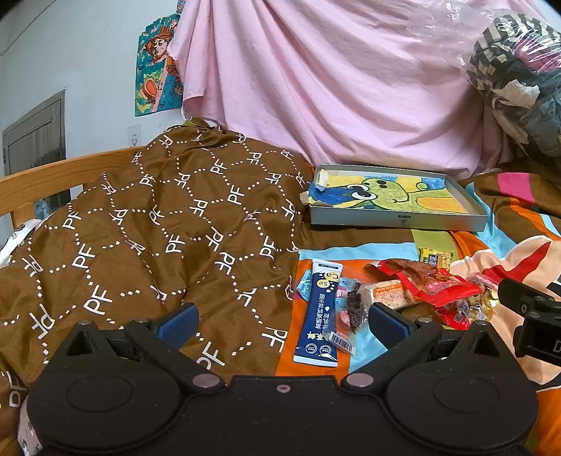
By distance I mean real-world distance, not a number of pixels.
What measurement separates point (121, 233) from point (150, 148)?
0.828 ft

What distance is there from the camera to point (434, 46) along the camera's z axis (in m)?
0.48

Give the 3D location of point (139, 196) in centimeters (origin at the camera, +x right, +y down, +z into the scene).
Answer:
(-22.5, -7.0, 36.1)

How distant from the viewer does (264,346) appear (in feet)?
0.82

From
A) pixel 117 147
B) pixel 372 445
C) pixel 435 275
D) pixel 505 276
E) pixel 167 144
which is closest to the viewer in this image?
pixel 372 445

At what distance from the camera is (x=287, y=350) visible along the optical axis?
0.25m

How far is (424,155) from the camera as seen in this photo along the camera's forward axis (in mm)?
589

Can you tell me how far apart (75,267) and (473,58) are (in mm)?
827

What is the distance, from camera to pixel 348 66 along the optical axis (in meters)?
0.57

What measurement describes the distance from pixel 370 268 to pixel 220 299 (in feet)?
0.72

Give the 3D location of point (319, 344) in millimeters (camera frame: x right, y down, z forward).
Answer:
(38, 109, 262)

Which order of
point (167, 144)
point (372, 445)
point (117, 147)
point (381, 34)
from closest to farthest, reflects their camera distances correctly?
point (372, 445) → point (167, 144) → point (381, 34) → point (117, 147)

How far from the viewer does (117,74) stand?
68.4 centimetres

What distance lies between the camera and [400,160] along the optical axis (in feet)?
1.97

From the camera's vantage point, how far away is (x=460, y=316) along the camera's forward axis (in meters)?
0.26

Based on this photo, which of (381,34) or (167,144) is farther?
(381,34)

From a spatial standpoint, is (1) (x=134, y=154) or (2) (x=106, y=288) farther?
(1) (x=134, y=154)

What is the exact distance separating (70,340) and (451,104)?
836mm

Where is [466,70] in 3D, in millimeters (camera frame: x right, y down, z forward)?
(452, -422, 422)

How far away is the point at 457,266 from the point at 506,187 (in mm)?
268

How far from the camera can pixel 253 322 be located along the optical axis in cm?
28.1

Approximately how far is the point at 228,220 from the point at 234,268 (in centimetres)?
10.4
